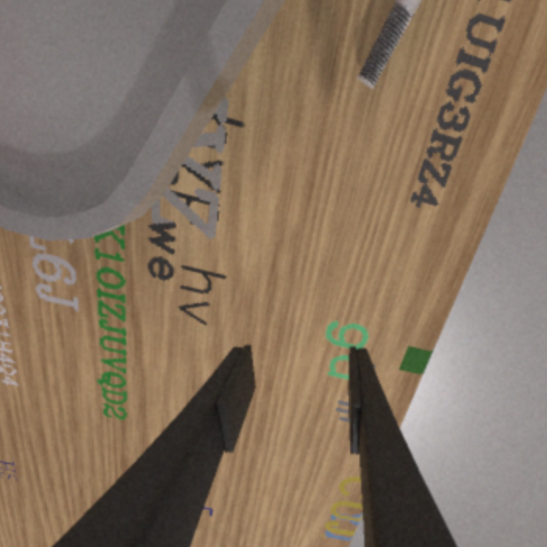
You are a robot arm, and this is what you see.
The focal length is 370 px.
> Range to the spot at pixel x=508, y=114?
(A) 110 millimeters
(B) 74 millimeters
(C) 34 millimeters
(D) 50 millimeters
(A) 110 millimeters
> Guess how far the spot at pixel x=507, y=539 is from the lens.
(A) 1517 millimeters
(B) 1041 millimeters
(B) 1041 millimeters
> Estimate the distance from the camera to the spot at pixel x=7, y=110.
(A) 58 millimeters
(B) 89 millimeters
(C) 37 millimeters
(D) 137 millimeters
(D) 137 millimeters
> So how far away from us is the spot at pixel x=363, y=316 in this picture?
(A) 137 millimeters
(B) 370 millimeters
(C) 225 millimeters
(A) 137 millimeters
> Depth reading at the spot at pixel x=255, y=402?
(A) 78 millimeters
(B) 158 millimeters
(B) 158 millimeters
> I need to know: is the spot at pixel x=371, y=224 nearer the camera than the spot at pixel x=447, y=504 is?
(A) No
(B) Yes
(B) Yes
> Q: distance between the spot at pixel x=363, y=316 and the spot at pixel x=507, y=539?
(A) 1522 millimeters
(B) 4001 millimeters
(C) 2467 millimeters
(A) 1522 millimeters
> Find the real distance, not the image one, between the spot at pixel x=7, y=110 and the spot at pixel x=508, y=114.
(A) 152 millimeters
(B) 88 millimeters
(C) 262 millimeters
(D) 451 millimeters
(A) 152 millimeters
